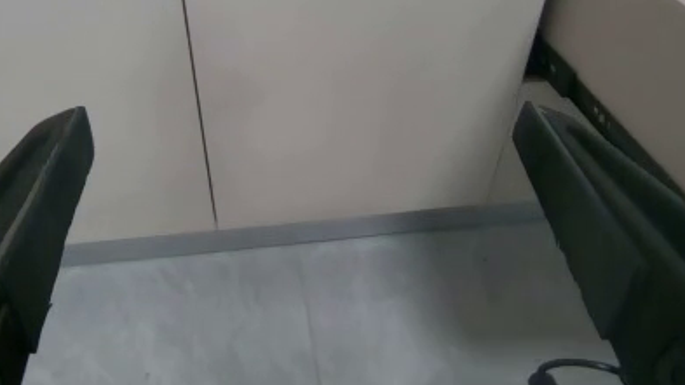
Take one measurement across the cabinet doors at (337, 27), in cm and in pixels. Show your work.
Actual span ≈ 40.7 cm
Endpoints: (196, 27), (534, 27)
Apparent span = 534 - 196 = 338 px
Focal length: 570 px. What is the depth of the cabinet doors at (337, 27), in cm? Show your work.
Depth = focal length · actual span / apparent span = 570 · 40.7 / 338 = 68.6 cm
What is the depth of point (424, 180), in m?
0.838
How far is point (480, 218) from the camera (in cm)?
98.0
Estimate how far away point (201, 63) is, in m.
0.670
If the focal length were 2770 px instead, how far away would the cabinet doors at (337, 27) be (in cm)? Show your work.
Depth = focal length · actual span / apparent span = 2770 · 40.7 / 338 = 333.5 cm
